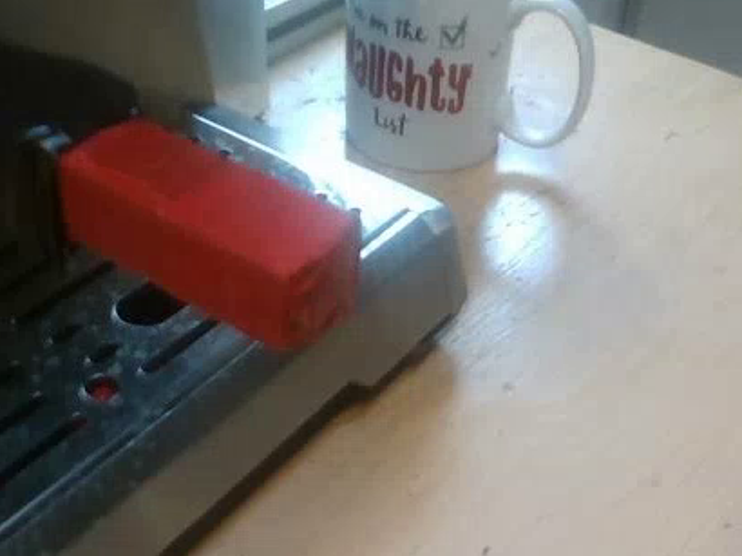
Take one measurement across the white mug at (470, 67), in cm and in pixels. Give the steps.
Actual span ≈ 12.0 cm
Edge pixels: (348, 67), (594, 67)
Span in the image = 594 - 348 = 246 px
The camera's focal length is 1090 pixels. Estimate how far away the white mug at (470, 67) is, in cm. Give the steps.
Distance = focal length · actual span / span in the image = 1090 · 12.0 / 246 = 53.2 cm
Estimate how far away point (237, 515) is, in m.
0.380
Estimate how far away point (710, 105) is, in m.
0.626
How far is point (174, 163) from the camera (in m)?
0.179
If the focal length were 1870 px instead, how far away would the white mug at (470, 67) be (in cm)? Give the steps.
Distance = focal length · actual span / span in the image = 1870 · 12.0 / 246 = 91.2 cm
